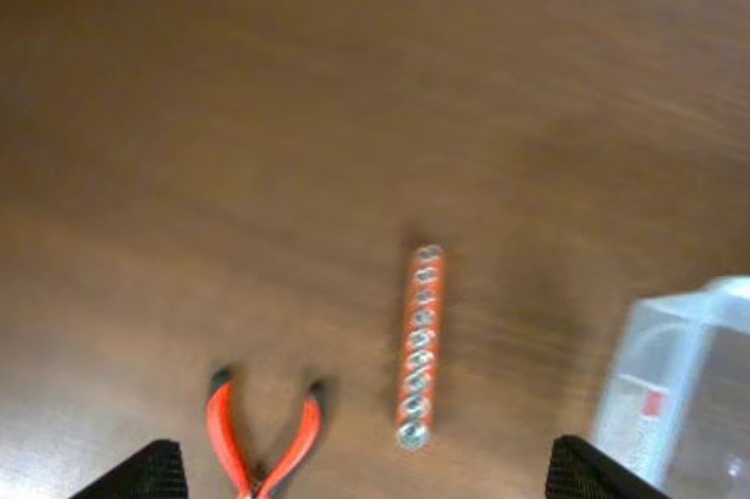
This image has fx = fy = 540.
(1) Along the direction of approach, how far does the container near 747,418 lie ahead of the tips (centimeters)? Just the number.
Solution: 18.4
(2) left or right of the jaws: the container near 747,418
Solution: right
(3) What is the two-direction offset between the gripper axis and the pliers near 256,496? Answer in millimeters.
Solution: left 70 / down 196
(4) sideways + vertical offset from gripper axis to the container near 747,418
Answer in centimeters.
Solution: right 22.9 / down 14.9
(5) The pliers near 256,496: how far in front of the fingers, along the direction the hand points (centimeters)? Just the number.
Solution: 16.7
